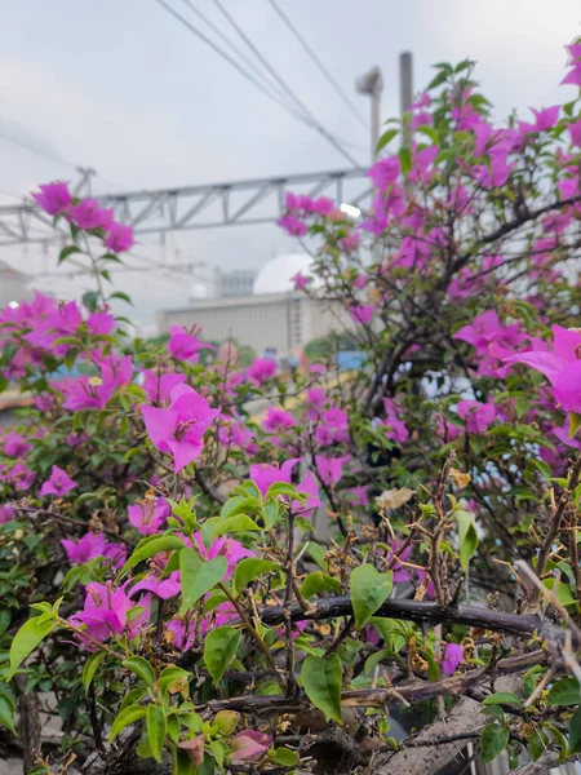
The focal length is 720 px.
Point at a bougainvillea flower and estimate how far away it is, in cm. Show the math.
Position in the image: (180, 425)
Opposite edges: (176, 472), (190, 388)
Apparent span = √((190 − 176)² + (472 − 388)²) = 85 px
True span ≈ 5.6 cm
Depth = focal length × true span / apparent span = 720 × 5.6 / 85 = 47.4 cm
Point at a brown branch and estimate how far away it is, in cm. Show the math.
Position in the image: (386, 695)
Opposite edges: (198, 708), (544, 661)
Apparent span = √((544 − 198)² + (708 − 661)²) = 349 px
True span ≈ 21.2 cm
Depth = focal length × true span / apparent span = 720 × 21.2 / 349 = 43.7 cm
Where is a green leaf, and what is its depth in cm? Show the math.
Position in the image: (323, 683)
Opposite edges: (316, 656), (338, 722)
Apparent span = √((338 − 316)² + (722 − 656)²) = 70 px
True span ≈ 4.1 cm
Depth = focal length × true span / apparent span = 720 × 4.1 / 70 = 42.2 cm
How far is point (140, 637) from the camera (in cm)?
46.2
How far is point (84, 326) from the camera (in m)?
0.653
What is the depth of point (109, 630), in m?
0.467
